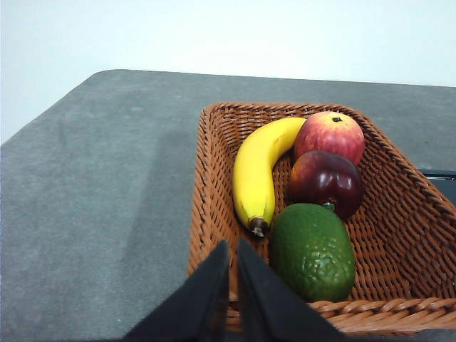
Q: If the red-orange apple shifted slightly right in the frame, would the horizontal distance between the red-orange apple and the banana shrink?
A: No.
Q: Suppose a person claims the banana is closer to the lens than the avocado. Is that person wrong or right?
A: Wrong.
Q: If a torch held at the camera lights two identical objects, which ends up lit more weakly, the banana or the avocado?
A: The banana.
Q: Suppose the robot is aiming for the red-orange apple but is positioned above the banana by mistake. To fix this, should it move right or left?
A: Right.
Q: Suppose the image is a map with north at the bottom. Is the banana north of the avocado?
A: No.
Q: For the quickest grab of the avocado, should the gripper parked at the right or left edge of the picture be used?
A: Right.
